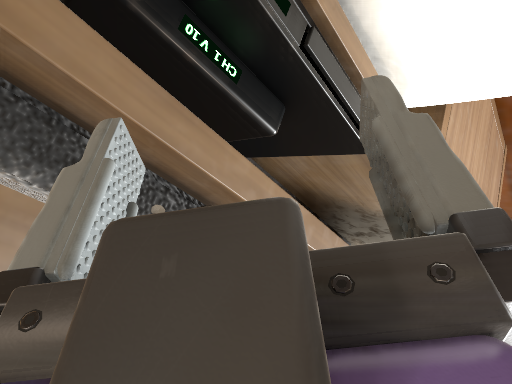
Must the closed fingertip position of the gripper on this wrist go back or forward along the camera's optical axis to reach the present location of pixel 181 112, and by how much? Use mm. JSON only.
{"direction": "forward", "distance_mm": 86}

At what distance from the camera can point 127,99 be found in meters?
0.21

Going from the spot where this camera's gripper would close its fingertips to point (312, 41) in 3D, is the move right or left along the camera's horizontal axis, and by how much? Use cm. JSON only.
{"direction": "right", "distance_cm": 6.0}

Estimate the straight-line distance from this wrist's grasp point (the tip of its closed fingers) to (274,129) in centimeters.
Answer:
27.8

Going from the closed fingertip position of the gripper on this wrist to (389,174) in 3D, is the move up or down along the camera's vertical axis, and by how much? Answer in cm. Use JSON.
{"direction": "down", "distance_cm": 2.1}

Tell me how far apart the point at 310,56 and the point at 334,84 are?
3.9cm

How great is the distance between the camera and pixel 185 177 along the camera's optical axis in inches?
11.24

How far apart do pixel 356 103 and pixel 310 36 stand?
0.11 m

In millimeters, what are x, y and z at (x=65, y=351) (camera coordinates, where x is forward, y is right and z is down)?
(44, -22, 19)

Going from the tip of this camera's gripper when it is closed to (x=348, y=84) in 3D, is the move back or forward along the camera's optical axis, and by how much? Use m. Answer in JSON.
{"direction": "forward", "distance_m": 0.267}

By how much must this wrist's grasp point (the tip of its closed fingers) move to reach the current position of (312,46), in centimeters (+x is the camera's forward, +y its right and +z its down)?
(21.1, 6.0, -11.6)

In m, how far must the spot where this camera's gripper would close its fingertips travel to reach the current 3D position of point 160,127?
0.09

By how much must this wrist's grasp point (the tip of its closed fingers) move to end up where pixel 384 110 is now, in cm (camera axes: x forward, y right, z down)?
(-3.2, 4.7, 0.0)

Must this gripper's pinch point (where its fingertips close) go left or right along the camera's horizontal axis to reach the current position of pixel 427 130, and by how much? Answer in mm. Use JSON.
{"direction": "right", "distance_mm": 56}

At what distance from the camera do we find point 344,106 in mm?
462

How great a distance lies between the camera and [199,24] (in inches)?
13.90

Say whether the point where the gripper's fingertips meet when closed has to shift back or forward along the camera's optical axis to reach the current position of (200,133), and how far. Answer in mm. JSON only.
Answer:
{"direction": "forward", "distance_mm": 98}

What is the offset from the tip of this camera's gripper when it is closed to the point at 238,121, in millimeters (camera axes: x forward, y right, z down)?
(271, -15, -54)

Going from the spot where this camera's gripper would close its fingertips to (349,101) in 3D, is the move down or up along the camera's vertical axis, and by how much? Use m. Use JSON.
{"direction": "up", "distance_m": 0.076}

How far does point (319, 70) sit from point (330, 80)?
0.03 metres
